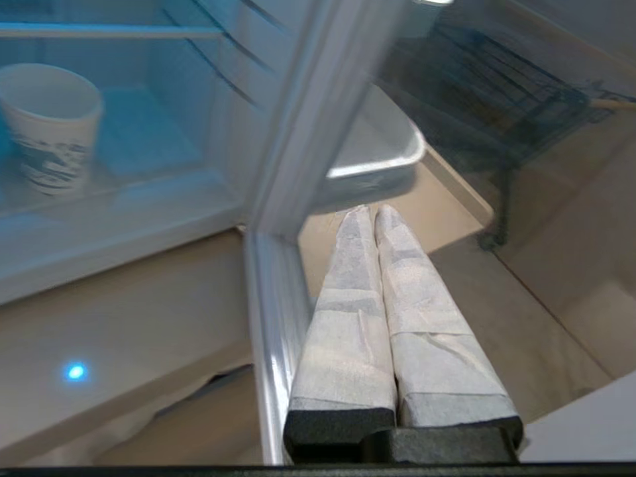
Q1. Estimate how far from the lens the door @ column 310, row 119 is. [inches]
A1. From the lens, the door @ column 310, row 119 is about 14.9 inches away.

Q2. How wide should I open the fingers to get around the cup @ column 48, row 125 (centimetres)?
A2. Edge to edge, the cup @ column 48, row 125 spans 8.0 centimetres.

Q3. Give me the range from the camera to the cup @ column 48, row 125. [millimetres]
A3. The depth of the cup @ column 48, row 125 is 363 millimetres.

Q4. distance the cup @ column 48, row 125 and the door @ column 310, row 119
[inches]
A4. The cup @ column 48, row 125 and the door @ column 310, row 119 sit about 8.7 inches from each other.

